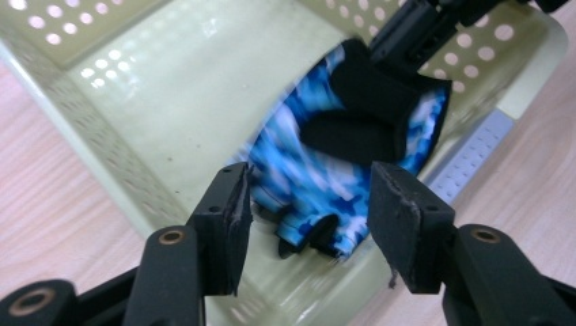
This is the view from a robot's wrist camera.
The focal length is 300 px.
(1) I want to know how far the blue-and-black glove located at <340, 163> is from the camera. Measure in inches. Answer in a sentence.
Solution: Looking through the camera, the blue-and-black glove located at <340, 163> is about 6.4 inches away.
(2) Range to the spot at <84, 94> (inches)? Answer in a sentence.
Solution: The spot at <84, 94> lies at roughly 9.5 inches from the camera.
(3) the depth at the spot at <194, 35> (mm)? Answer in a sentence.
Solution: From the viewpoint of this photo, the spot at <194, 35> is 261 millimeters away.
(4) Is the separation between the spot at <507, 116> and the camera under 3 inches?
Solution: No.
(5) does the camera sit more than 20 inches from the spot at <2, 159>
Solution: No.
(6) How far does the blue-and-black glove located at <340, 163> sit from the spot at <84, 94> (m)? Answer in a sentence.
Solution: The blue-and-black glove located at <340, 163> lies at a distance from the spot at <84, 94> of about 0.218 meters.
